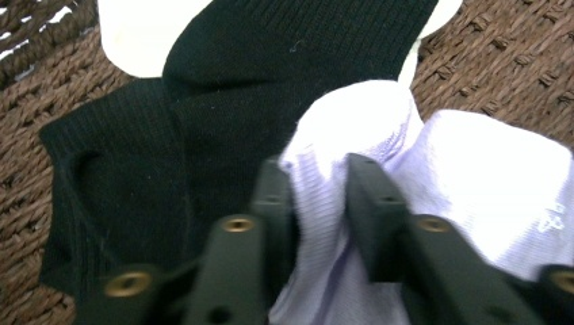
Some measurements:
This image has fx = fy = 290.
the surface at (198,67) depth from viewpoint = 11cm
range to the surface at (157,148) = 11cm
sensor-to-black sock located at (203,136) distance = 10cm
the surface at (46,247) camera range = 12cm
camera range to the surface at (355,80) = 10cm
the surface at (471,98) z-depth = 12cm
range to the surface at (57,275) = 11cm
